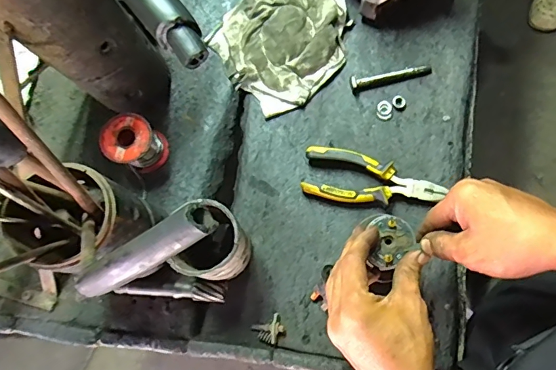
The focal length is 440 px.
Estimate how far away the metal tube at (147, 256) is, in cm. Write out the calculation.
Opposite edges: (80, 294), (208, 213)
True size: about 7.6 cm
Size in the image = sqrt((208 - 80)^2 + (294 - 213)^2) = 151 px
Distance = focal length * true size / size in the image = 440 * 7.6 / 151 = 22.1 cm
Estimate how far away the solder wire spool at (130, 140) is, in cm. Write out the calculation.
Opposite edges: (98, 143), (169, 144)
True size: about 7.8 cm
Size in the image = sqrt((169 - 98)^2 + (144 - 143)^2) = 71 px
Distance = focal length * true size / size in the image = 440 * 7.8 / 71 = 48.3 cm
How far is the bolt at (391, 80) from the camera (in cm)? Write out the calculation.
Opposite edges: (350, 86), (431, 73)
True size: about 10.0 cm
Size in the image = sqrt((431 - 350)^2 + (86 - 73)^2) = 82 px
Distance = focal length * true size / size in the image = 440 * 10.0 / 82 = 53.7 cm
